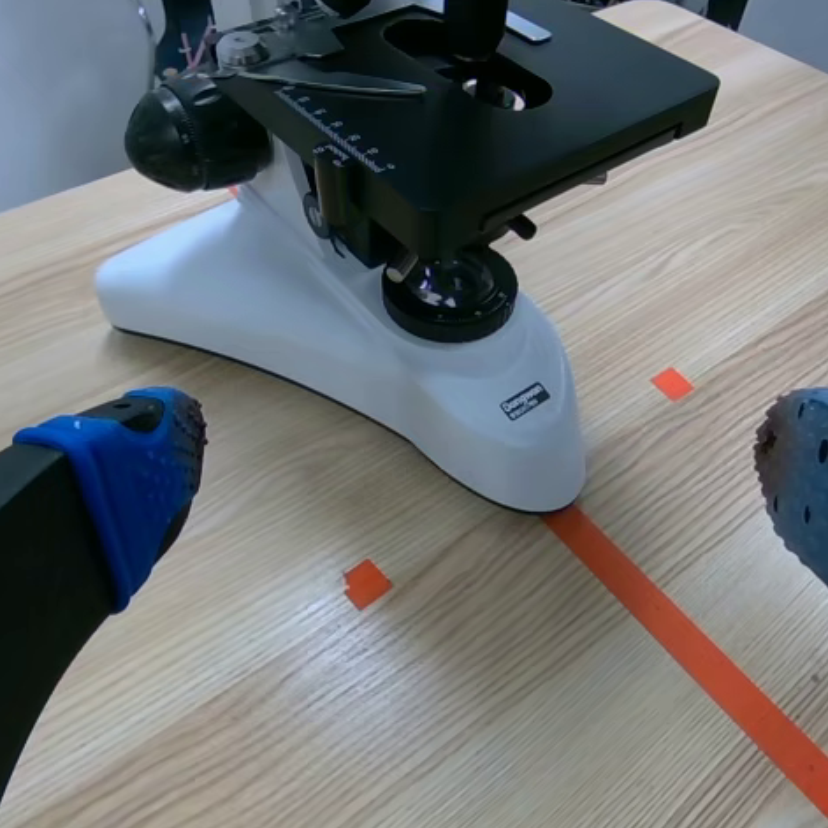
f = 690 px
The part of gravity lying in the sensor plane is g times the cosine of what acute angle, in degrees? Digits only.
51
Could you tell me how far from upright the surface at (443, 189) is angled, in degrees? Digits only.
88
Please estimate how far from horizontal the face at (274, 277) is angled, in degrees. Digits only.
28
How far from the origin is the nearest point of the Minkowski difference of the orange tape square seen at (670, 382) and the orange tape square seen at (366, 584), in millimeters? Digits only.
197
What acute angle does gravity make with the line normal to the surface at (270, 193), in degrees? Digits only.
90
